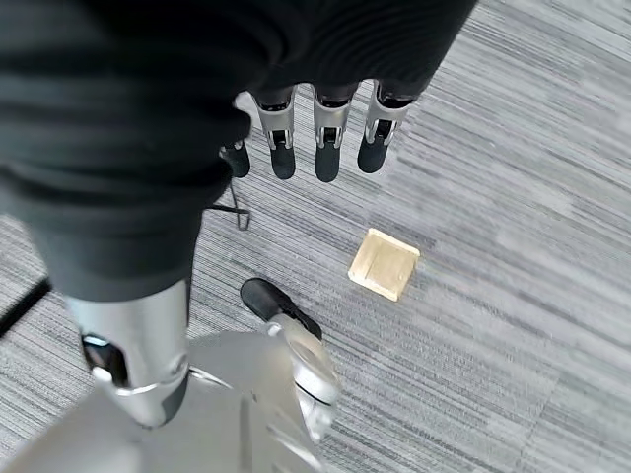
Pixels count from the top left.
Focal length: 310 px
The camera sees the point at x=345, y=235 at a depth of 23.9 in.
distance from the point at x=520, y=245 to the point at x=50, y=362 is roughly 36.6 in
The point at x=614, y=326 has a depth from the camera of 23.1 in.
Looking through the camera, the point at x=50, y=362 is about 23.8 in away.
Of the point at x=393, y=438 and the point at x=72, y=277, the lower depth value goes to the point at x=72, y=277.
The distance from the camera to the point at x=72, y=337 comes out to 23.8 in.
